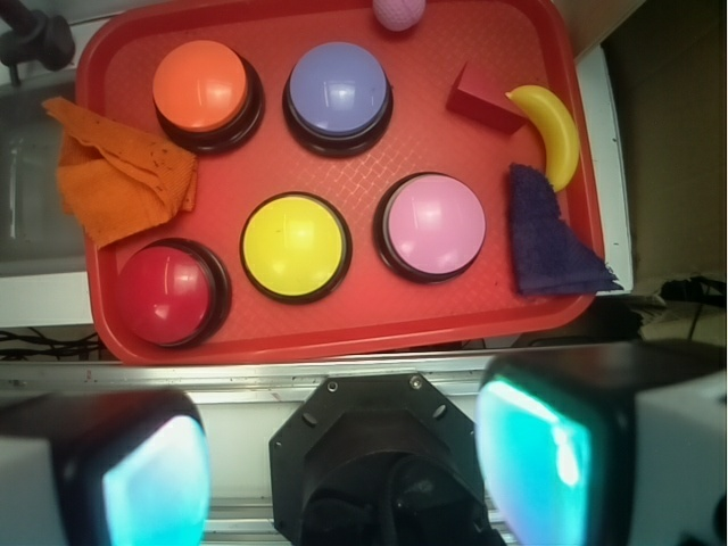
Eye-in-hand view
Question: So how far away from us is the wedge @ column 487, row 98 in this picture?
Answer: approx. 0.281 m

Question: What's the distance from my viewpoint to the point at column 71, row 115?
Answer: approx. 0.282 m

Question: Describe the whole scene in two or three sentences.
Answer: A red tray holds five round buttons with black bases, coloured orange, blue, yellow, pink and red. Around them are an orange cloth, a dark purple-blue cloth, a yellow banana-shaped object, a red block and a small pink ball. Two gripper fingers with glowing blue-green surfaces show at the bottom of the view.

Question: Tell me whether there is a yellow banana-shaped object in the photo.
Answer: Yes, there is.

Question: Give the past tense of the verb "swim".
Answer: Swam

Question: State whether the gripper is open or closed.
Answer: The gripper is open.

